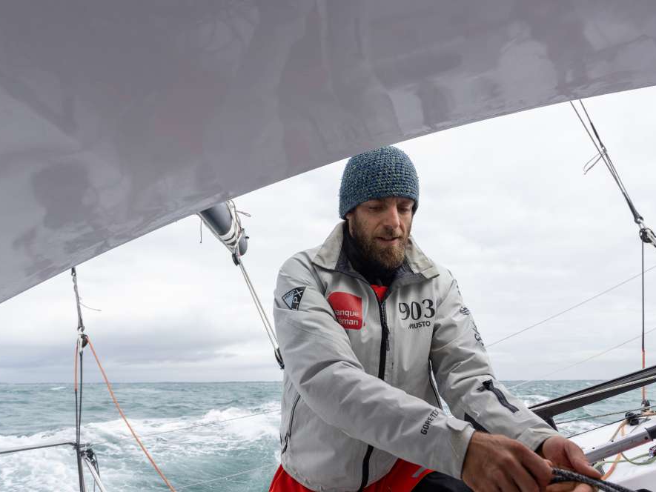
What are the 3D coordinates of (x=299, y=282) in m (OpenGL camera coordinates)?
(-0.06, -0.08, -1.11)

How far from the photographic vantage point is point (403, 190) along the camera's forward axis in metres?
1.20

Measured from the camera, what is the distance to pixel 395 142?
0.65 meters

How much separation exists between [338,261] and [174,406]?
769cm

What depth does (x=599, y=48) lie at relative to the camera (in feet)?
1.80

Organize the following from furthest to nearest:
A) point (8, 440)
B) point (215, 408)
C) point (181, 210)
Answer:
1. point (215, 408)
2. point (8, 440)
3. point (181, 210)

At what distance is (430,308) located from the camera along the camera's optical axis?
1170mm

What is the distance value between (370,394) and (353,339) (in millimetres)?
234

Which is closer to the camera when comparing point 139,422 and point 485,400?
point 485,400

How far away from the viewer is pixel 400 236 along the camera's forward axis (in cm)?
119

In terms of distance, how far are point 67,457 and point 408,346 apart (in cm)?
359

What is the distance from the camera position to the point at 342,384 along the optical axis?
0.89m

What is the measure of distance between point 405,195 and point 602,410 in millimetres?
4009

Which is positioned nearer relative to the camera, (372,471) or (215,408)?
(372,471)

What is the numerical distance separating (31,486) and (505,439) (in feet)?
11.5

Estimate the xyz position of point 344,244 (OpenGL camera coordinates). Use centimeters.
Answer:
(4, 0, -125)

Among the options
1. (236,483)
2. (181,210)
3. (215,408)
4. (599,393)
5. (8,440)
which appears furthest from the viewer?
(215,408)

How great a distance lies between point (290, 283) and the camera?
3.67 feet

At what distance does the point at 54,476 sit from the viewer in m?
3.50

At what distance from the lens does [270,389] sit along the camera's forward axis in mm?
14402

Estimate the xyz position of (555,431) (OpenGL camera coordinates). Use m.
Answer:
(0.40, -0.33, -0.92)

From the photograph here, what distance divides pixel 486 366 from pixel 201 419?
6.12 m

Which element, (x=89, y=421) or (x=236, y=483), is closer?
(x=236, y=483)
